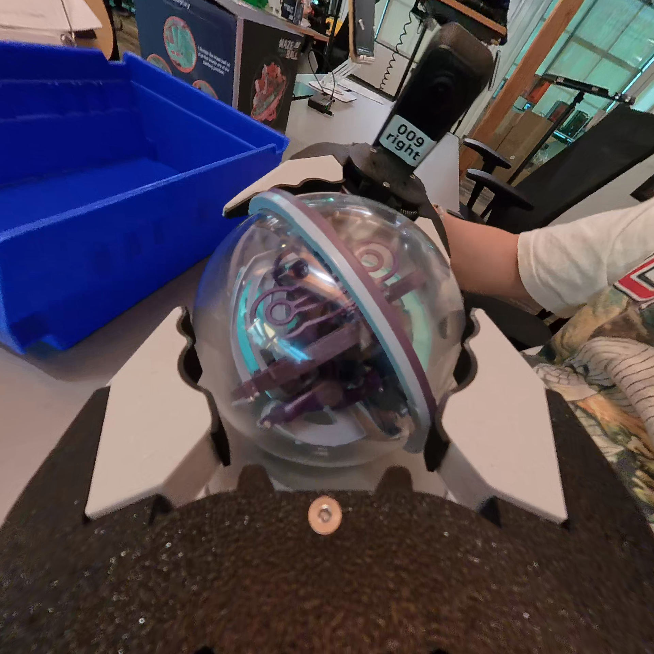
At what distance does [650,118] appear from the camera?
846 millimetres

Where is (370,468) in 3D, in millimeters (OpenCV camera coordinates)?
(33, 109, 210)

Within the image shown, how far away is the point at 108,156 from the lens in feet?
1.097

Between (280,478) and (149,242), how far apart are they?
0.630 feet

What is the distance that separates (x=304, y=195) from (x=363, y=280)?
0.068m

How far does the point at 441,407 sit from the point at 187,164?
43.0cm

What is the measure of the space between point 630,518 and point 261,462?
180 mm

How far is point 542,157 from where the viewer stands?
4432mm

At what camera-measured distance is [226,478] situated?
0.176 metres

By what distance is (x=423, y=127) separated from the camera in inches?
8.25

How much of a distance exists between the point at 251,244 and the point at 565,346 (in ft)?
1.237

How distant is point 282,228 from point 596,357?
1.132 ft

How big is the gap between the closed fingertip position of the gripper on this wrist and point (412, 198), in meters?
0.134

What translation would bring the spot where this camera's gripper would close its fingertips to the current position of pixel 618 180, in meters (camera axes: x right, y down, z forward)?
(3.144, -1.573, 2.811)

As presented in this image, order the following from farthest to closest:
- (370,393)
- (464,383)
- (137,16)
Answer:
(137,16)
(370,393)
(464,383)

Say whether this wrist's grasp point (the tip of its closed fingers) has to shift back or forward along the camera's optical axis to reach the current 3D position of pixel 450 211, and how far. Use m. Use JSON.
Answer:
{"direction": "forward", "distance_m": 0.500}

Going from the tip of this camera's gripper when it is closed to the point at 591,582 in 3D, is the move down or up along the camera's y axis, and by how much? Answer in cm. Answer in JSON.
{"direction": "down", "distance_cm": 5.7}

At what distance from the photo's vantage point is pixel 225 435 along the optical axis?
7.9 cm

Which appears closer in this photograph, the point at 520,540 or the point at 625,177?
the point at 520,540

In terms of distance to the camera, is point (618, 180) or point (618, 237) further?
point (618, 180)

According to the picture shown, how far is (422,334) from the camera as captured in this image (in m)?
0.111

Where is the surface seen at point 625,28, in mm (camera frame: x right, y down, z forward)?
(4764, -4775, 4383)

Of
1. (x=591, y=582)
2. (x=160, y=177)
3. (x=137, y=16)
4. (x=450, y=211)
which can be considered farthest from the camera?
(x=450, y=211)

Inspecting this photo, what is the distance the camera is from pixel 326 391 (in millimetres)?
110

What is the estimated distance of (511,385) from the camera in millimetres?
83

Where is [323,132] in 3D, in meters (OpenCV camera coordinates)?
(-0.010, -0.517, 0.729)

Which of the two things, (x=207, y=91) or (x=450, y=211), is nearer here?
(x=207, y=91)
